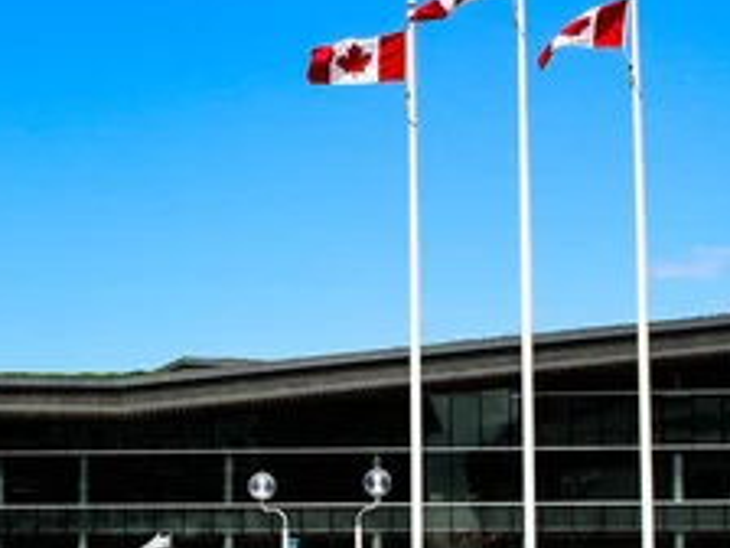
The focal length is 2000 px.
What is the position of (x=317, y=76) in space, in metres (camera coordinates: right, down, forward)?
(-0.83, -3.39, 34.69)

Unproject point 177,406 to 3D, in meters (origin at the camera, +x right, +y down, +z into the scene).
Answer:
(-5.80, 4.09, 61.55)

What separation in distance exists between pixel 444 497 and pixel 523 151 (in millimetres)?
27888

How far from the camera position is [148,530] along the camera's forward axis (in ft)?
205

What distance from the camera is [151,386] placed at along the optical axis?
202 ft

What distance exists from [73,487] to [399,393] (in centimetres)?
1117

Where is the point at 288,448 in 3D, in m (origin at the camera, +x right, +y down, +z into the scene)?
(-2.38, 5.42, 61.91)

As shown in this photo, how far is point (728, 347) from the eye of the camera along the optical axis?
58746 millimetres

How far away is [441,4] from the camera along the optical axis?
33995 millimetres

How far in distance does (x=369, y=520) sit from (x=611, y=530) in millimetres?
7246

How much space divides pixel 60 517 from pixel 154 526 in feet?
10.0

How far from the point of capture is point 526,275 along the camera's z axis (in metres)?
33.6

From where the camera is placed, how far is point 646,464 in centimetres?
3480

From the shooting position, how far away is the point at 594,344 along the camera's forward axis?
192 ft

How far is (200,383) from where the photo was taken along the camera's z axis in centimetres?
6120

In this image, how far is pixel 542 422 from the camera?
201ft
